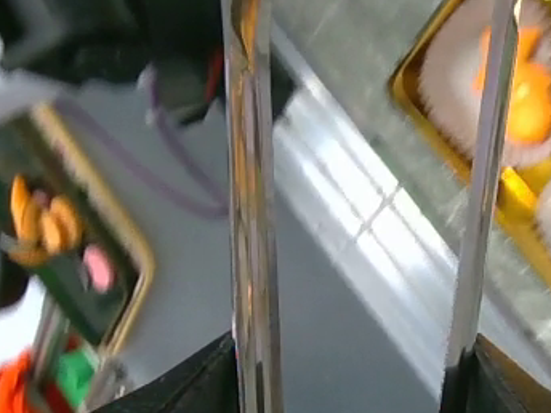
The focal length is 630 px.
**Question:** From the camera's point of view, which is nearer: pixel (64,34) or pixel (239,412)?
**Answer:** The nearer one is pixel (239,412).

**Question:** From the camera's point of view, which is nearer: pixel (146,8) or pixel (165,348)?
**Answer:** The nearer one is pixel (146,8).

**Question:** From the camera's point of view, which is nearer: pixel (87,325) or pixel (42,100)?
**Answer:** The nearer one is pixel (42,100).

